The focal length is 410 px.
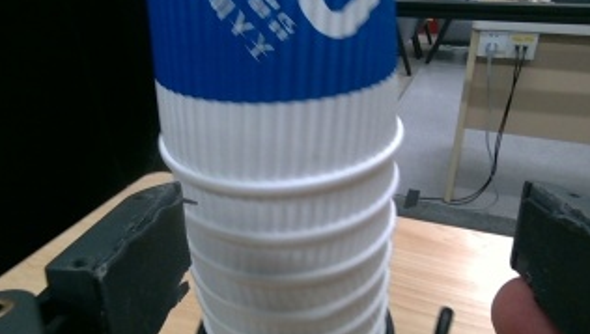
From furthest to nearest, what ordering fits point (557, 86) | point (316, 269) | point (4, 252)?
point (557, 86) → point (4, 252) → point (316, 269)

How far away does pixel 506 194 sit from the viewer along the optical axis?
1.622m

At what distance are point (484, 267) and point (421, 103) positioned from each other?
2324 mm

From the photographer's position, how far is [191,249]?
0.424 ft

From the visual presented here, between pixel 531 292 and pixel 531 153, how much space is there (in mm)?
2140

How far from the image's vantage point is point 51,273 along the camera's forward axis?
0.064 meters

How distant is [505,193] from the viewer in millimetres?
1640

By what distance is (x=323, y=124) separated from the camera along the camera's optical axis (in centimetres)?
9.9

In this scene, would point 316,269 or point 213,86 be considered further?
point 316,269

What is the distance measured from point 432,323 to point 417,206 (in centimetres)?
130.1

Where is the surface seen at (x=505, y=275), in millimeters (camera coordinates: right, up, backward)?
(204, -105, -380)

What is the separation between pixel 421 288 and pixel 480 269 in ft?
0.224

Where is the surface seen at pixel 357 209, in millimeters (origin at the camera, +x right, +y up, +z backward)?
(18, -12, -114)

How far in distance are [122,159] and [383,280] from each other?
137.1cm

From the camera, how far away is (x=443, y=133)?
2166 mm

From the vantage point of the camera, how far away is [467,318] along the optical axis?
338mm

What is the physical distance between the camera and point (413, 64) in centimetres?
334.1

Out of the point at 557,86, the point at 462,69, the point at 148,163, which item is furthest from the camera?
the point at 462,69

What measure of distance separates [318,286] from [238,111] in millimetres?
60

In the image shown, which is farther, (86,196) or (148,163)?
(148,163)

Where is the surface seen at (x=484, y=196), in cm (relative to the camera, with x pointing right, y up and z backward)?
(77.8, -12.2, -162.0)

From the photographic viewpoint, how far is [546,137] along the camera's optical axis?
1.337m

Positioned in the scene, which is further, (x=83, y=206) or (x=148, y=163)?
(x=148, y=163)
